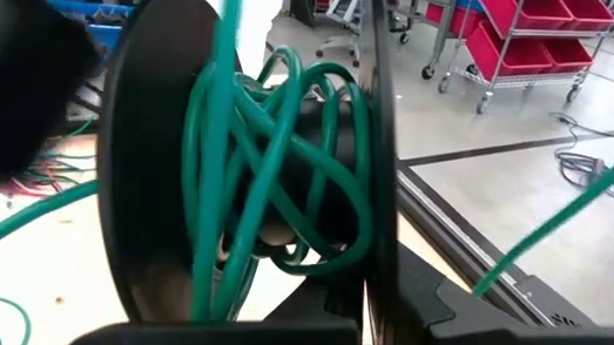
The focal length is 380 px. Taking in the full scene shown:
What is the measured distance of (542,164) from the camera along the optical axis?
85.79 inches

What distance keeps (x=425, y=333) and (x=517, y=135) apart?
9.325ft

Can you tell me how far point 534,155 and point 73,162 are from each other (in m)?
2.490

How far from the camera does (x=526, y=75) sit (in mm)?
2809

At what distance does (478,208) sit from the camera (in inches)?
69.33

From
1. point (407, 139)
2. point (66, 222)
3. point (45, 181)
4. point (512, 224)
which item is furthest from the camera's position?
point (407, 139)

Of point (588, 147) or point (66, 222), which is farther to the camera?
point (588, 147)

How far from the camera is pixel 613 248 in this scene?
158.8cm

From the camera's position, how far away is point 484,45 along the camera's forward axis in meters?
2.755

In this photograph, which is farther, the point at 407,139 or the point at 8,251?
the point at 407,139

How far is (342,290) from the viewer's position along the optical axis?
6.7cm

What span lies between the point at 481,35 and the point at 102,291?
3.089m

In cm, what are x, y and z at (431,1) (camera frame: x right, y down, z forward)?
(107.4, -146.8, 319.9)

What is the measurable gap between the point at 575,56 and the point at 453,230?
3444 mm

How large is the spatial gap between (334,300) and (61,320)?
296mm

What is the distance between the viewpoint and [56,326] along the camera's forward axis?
277 mm

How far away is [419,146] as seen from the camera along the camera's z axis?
2.240m

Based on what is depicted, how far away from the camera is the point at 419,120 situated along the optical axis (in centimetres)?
255.3

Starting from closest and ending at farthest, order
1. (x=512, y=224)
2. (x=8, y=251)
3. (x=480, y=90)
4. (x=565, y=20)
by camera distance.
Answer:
(x=8, y=251) < (x=512, y=224) < (x=565, y=20) < (x=480, y=90)

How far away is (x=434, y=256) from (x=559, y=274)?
4.663ft

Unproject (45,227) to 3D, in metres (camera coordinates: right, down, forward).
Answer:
(-0.238, 0.050, 0.359)

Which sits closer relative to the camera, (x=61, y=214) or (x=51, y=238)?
(x=51, y=238)

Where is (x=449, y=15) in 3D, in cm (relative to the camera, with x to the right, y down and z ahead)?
(118.5, -130.3, 308.5)
